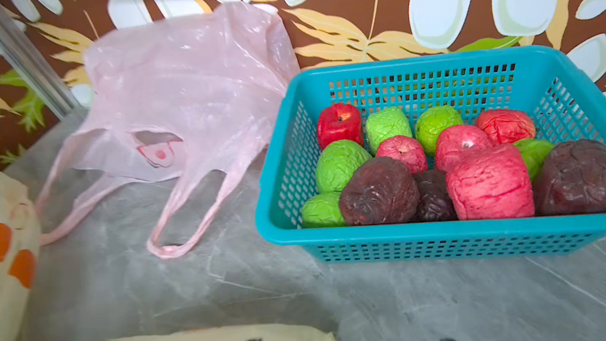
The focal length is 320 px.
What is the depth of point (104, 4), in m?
0.525
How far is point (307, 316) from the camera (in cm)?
32.9
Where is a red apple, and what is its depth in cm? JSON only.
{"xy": [341, 117], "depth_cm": 42.7}
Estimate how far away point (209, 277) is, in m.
0.371
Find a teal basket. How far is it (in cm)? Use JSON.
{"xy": [525, 78], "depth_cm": 42.1}
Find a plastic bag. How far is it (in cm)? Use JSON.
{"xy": [191, 78], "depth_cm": 43.8}
